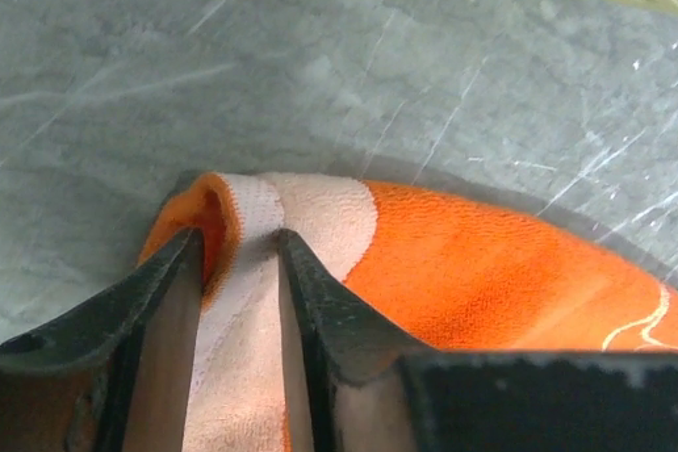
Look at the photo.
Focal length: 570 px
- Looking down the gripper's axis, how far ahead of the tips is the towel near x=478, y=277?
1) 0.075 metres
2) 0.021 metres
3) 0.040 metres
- 2)
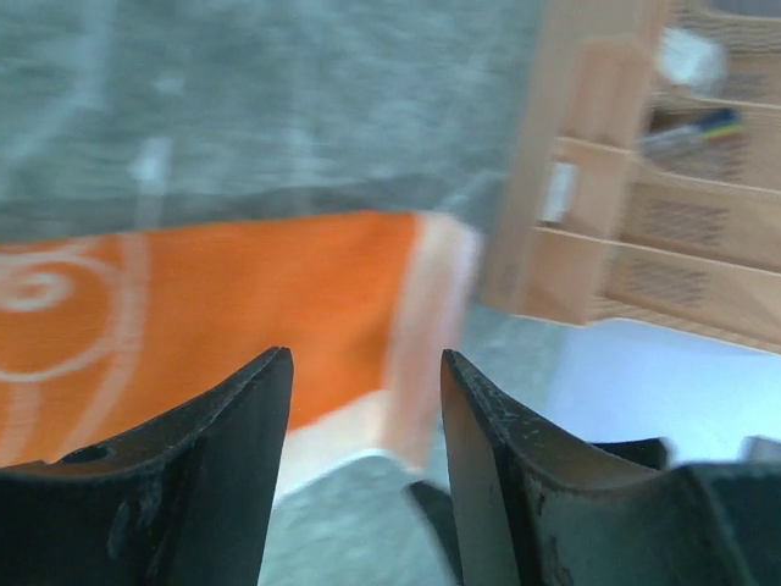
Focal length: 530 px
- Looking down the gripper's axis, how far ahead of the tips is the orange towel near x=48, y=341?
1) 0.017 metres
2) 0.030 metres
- 2)
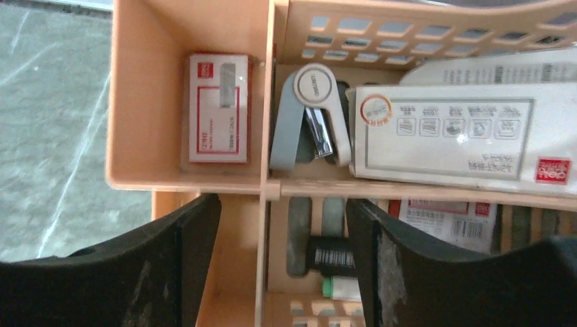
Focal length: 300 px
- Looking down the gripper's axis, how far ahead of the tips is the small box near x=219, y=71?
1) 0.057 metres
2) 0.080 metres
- 2)
